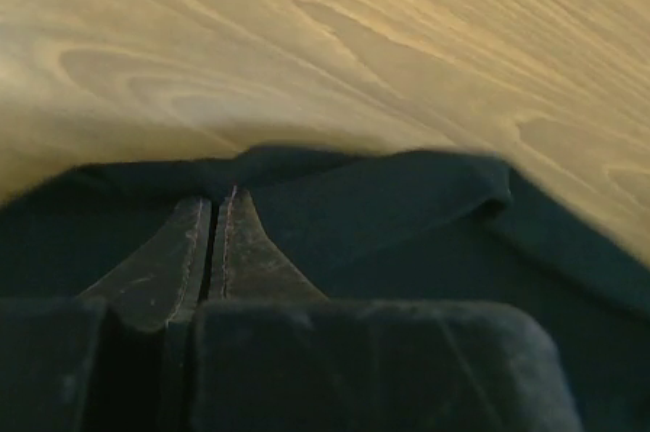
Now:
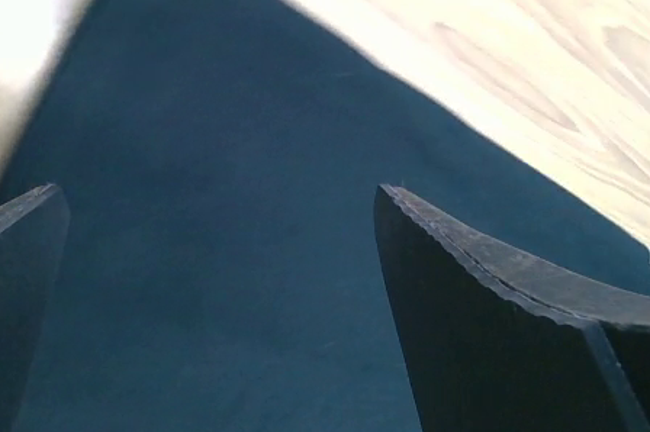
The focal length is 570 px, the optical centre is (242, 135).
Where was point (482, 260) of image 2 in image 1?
on the gripper
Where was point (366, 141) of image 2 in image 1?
hidden
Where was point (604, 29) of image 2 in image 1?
[521, 128]
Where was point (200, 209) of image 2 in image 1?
hidden
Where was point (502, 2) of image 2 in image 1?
[404, 121]
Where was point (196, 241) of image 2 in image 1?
hidden
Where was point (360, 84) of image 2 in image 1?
hidden
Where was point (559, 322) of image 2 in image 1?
on the gripper
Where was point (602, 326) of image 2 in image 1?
on the gripper
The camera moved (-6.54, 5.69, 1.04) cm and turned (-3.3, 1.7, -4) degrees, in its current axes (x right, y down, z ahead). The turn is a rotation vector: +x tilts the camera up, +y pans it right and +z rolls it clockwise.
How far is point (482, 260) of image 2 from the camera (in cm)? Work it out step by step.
Same point in image 1: it moves with the camera, so can't triangulate
Depth by eye ≈ 9.2 cm
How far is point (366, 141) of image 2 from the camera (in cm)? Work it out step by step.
Same point in image 1: hidden, so can't triangulate
Depth by eye ≈ 29.7 cm
